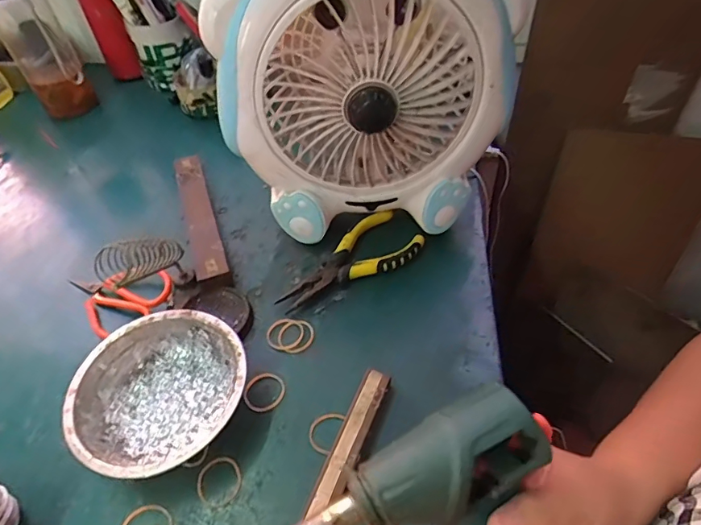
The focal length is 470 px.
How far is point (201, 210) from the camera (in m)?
0.49
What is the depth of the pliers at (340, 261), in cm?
45.6
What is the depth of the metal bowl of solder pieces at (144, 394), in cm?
35.7
